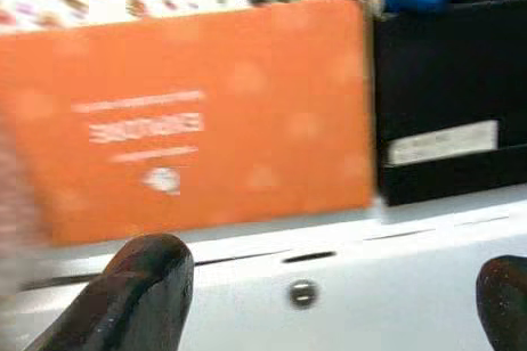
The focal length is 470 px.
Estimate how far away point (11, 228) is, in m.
0.295
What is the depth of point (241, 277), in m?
0.315
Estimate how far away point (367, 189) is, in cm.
31.5
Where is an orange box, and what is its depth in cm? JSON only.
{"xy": [225, 117], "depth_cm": 27.9}
